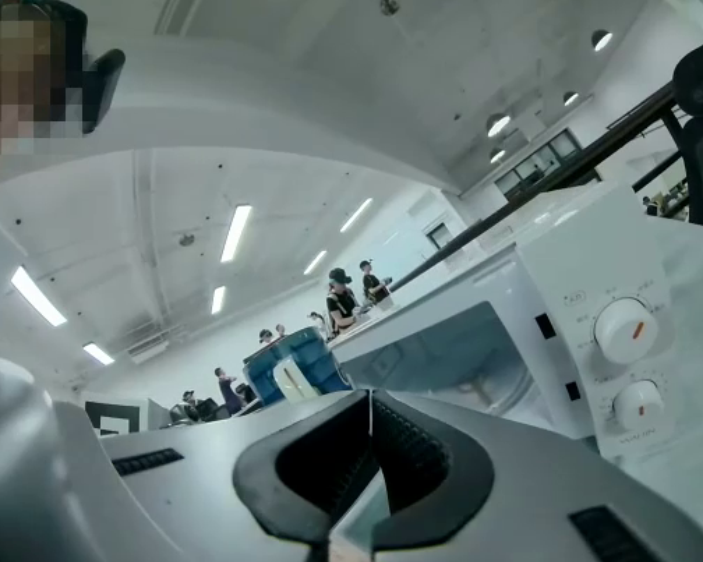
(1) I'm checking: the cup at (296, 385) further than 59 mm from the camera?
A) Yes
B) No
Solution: A
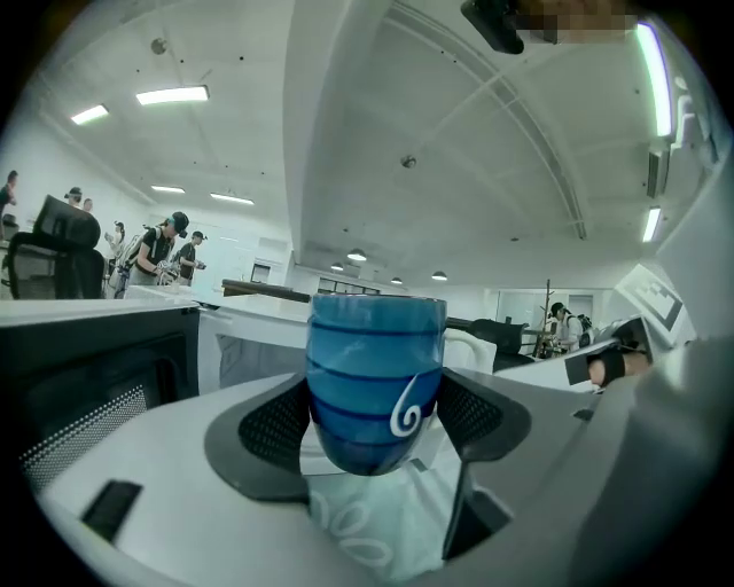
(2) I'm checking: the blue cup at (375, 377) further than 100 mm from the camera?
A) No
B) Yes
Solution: A
